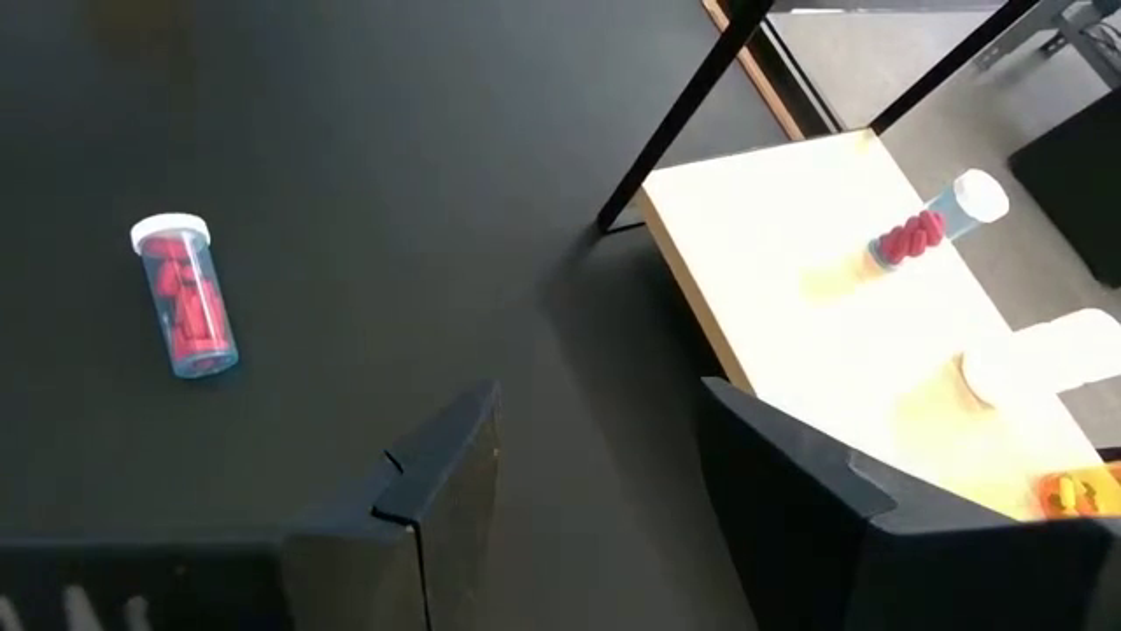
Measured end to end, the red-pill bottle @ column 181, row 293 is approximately 66 millimetres.
